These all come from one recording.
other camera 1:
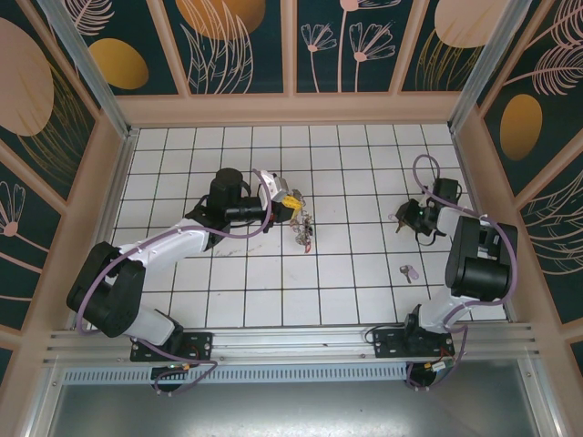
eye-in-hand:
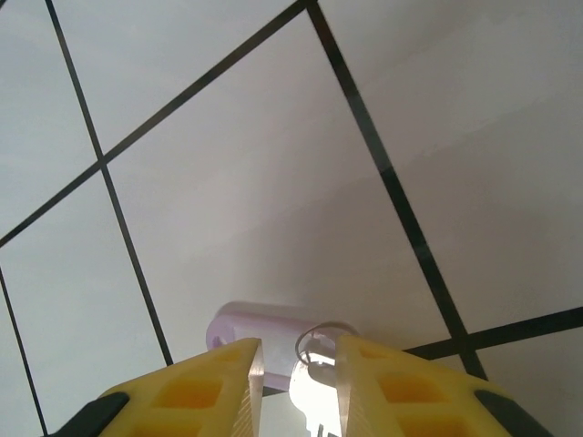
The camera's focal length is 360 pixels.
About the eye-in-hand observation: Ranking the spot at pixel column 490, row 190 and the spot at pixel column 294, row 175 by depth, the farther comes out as the spot at pixel column 294, row 175.
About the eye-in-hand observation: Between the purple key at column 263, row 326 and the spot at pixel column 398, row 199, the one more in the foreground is the spot at pixel column 398, row 199.
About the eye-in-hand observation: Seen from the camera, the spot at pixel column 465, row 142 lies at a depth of eighty-five millimetres.
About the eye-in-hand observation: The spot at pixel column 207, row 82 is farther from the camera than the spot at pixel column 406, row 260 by twenty-five millimetres.
